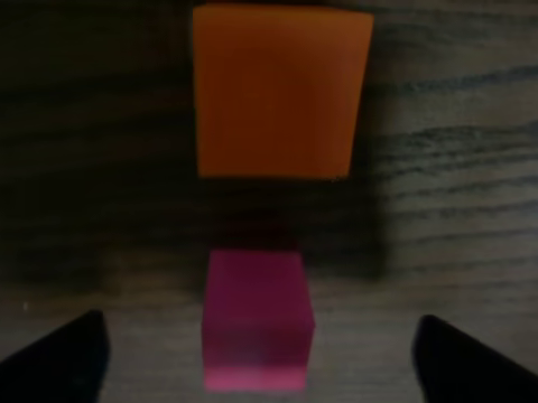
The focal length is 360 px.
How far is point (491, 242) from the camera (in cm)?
10.4
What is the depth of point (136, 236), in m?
0.099
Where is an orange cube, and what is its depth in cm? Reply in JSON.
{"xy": [281, 91], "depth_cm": 5.7}
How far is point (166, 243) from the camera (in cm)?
10.1
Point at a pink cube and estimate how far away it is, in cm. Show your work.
Position in the image: (257, 319)
Edge pixels: (203, 320), (314, 320)
Span in pixels = 314 - 203 = 111 px
True span ≈ 2.5 cm
Depth = focal length · true span / span in pixels = 360 · 2.5 / 111 = 8.1 cm
